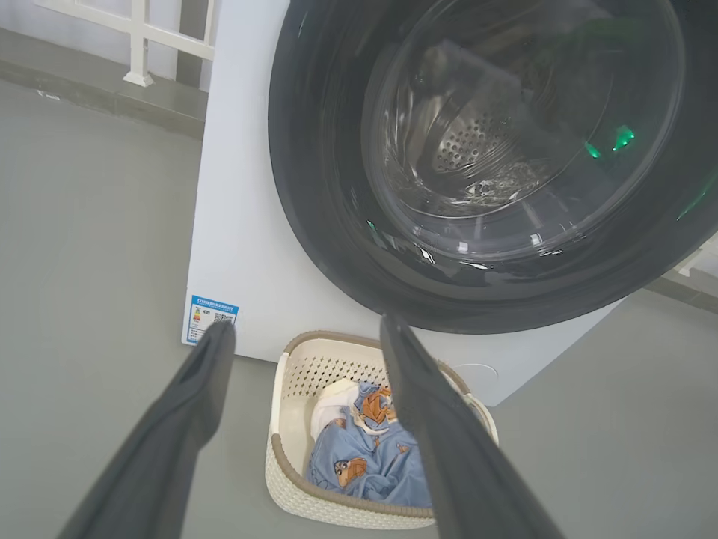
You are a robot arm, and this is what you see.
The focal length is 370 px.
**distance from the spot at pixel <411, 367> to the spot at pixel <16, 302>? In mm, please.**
Approx. 655mm.

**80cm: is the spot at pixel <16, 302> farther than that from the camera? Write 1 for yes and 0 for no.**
0

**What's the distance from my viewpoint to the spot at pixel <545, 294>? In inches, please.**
Approx. 18.2in.

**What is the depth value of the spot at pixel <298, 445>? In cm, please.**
Approx. 52.4cm.

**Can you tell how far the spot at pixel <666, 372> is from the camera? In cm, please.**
Approx. 111.5cm.

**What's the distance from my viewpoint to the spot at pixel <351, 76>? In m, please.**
Approx. 0.317m.

